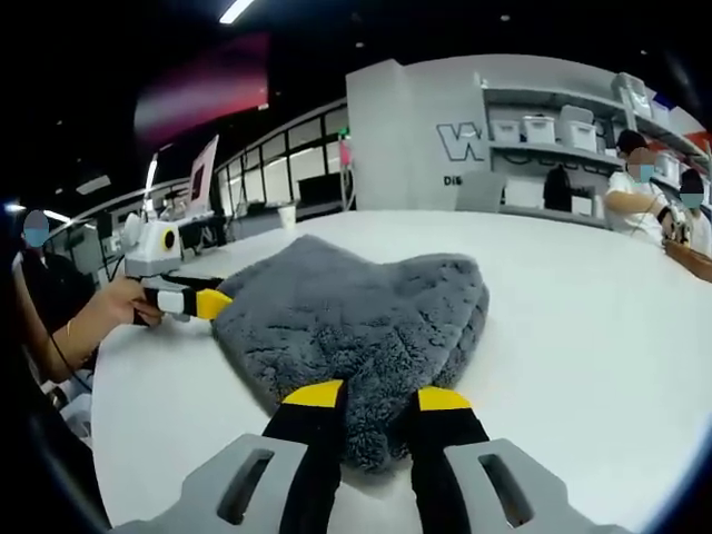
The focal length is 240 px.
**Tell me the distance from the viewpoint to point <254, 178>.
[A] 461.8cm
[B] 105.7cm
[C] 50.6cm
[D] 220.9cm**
A

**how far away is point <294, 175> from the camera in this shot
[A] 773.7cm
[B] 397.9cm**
B

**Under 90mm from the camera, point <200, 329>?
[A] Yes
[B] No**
B

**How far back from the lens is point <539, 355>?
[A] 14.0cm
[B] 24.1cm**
A

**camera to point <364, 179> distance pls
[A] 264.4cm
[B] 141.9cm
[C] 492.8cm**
A

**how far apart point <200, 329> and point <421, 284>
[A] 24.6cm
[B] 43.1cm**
A

